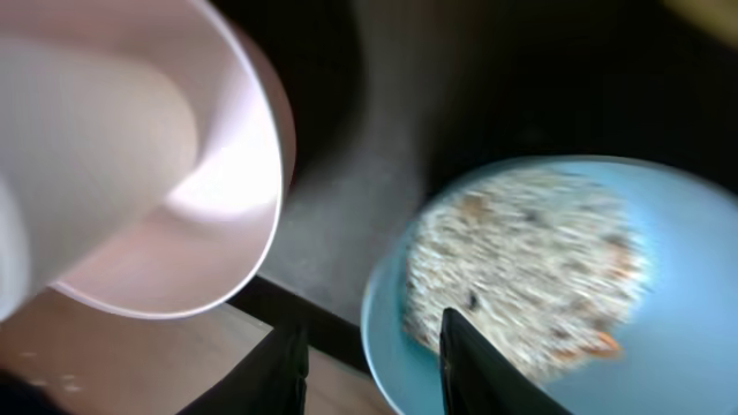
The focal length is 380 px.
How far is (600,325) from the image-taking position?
0.531ft

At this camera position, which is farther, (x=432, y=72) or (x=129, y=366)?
(x=129, y=366)

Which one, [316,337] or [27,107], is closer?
[27,107]

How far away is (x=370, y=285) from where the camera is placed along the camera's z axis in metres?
0.15

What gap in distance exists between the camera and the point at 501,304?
0.17 meters

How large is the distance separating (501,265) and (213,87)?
0.14m

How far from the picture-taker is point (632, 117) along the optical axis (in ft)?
0.44

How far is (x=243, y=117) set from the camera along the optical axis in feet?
0.49

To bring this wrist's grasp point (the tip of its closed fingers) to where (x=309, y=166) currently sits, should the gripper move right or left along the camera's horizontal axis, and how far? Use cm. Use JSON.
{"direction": "left", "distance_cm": 2.4}

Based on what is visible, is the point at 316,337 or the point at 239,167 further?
the point at 316,337

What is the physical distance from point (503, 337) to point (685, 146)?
104 millimetres

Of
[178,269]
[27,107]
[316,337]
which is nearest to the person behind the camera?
[27,107]

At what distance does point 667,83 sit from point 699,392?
11.6 cm

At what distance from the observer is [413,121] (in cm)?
14.6

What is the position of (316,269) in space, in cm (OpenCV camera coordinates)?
(-2.3, 3.0, 17.8)

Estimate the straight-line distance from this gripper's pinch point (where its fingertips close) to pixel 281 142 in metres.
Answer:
0.06

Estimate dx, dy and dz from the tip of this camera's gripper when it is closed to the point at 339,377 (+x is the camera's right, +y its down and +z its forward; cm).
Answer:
(-1.4, 5.9, 10.8)

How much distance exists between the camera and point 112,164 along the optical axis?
11.1cm

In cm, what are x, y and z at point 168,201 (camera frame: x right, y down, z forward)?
(-9.1, -0.2, 17.3)

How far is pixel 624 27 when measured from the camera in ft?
0.41

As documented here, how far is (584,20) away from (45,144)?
16.3 cm

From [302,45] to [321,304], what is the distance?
0.387 ft

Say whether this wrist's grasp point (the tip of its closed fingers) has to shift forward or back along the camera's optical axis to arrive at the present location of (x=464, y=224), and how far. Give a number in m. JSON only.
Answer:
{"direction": "forward", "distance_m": 0.062}

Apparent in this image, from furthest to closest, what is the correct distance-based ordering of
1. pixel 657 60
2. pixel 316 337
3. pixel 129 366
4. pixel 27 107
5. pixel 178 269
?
pixel 129 366 > pixel 316 337 > pixel 178 269 > pixel 657 60 > pixel 27 107

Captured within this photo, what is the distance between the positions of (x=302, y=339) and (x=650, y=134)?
0.14 meters

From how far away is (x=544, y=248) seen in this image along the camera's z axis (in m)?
0.15

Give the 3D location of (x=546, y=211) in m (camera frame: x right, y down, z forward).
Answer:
(0.072, 0.002, 0.149)
